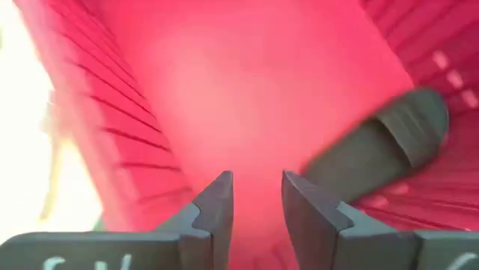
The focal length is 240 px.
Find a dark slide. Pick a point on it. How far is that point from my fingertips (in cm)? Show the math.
Where the fingertips would meet: at (261, 178), depth ≈ 10.9 cm
Dark slide: at (382, 146), depth ≈ 34.2 cm
Ahead = object depth - fingertip depth = 34.2 - 10.9 = 23.3 cm
Right of the fingertips ≈ 19.4 cm
Down from the fingertips ≈ -0.5 cm
Total distance = √(ahead² + right² + down²) = √(23.3² + 19.4² + (-0.5)²) = 30.3 cm
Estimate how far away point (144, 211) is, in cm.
18.6
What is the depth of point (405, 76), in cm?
39.6
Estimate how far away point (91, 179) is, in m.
0.18
